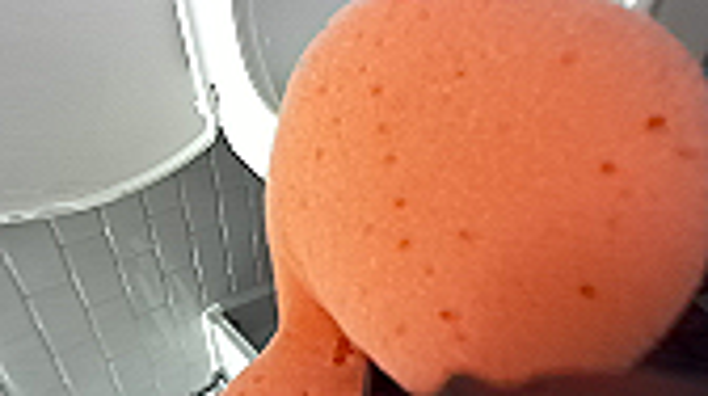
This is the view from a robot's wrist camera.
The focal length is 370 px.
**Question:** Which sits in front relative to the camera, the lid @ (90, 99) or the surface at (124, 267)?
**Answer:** The lid @ (90, 99).

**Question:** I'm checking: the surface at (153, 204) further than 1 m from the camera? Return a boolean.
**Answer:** False

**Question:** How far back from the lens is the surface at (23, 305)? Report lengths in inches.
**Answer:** 26.3 in.

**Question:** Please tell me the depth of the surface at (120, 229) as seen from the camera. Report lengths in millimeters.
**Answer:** 739 mm.

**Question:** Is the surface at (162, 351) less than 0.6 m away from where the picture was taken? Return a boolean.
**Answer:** False

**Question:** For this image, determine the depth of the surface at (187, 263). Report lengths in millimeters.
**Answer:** 873 mm.

